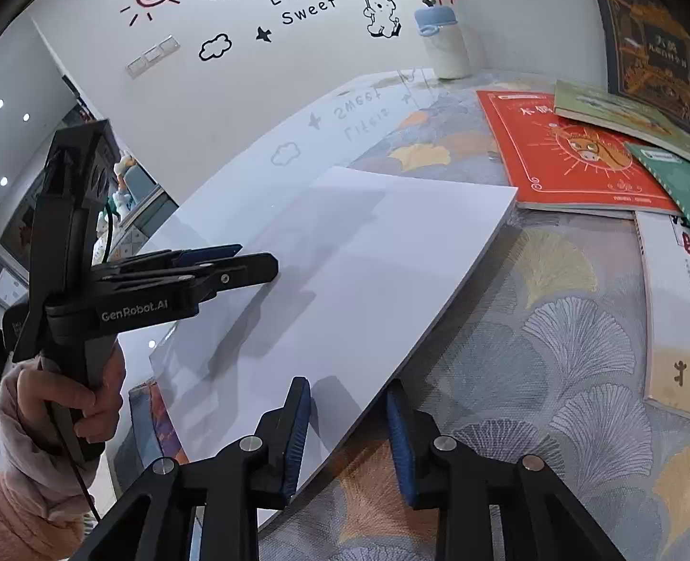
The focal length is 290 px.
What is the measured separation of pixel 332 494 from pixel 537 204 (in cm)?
17.5

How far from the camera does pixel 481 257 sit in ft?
0.421

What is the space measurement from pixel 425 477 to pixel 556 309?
0.094m

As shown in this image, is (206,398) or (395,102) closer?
(206,398)

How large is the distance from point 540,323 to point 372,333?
3.08 inches

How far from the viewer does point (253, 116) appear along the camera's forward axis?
123.9cm

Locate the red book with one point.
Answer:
(574, 156)

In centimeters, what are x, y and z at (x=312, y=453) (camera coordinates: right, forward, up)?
(-1.4, 10.6, -7.1)

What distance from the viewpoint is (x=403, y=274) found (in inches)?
5.68

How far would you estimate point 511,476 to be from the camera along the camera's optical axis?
0.059 m

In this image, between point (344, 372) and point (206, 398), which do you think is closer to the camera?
point (344, 372)

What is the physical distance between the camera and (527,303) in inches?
4.54

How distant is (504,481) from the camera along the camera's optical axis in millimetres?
57

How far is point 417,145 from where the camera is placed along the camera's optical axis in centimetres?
23.3

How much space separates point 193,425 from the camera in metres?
0.143

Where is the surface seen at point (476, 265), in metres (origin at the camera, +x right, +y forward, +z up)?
(0.061, 0.127, 0.008)

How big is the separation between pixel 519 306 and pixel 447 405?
0.183 feet

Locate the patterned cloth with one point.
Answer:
(555, 357)

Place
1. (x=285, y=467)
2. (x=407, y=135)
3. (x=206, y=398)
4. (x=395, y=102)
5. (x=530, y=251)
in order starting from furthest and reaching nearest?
(x=395, y=102) → (x=407, y=135) → (x=206, y=398) → (x=530, y=251) → (x=285, y=467)
